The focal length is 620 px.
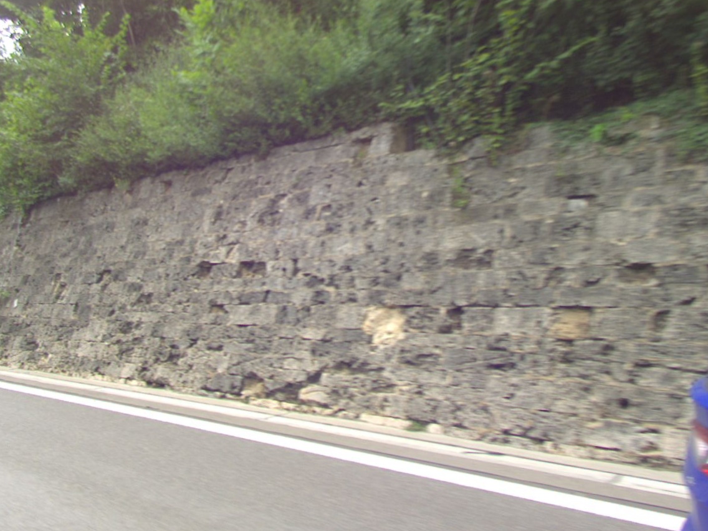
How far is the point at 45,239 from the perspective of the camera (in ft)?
47.3

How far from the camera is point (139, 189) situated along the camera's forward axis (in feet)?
41.1

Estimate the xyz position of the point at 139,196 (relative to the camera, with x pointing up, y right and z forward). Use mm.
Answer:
(1374, -4374, 12401)

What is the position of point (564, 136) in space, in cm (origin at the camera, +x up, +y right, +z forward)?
(140, 234, 721)

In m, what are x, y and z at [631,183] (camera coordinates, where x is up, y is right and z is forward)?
(0.80, 2.79, 6.56)

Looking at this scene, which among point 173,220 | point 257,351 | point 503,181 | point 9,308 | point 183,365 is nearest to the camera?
point 503,181

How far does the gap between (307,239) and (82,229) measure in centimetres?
684

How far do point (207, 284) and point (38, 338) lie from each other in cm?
516

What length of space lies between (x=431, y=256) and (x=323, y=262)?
67.1 inches

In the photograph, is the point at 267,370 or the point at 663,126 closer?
the point at 663,126

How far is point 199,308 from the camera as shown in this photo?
32.3ft

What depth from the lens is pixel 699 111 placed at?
6.41 meters

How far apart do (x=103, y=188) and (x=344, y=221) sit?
24.9ft

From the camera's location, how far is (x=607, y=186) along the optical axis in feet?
22.0

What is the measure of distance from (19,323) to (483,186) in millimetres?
11032

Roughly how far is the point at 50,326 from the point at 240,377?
622 cm

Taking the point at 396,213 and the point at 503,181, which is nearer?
the point at 503,181

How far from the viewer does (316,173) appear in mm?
9424

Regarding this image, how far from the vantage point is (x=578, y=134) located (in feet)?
23.5

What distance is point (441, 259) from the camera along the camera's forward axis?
7489 millimetres

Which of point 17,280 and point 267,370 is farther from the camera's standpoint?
point 17,280

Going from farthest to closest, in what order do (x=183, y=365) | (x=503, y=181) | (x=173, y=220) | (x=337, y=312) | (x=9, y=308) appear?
(x=9, y=308) > (x=173, y=220) > (x=183, y=365) > (x=337, y=312) > (x=503, y=181)

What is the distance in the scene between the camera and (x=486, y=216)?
740 cm
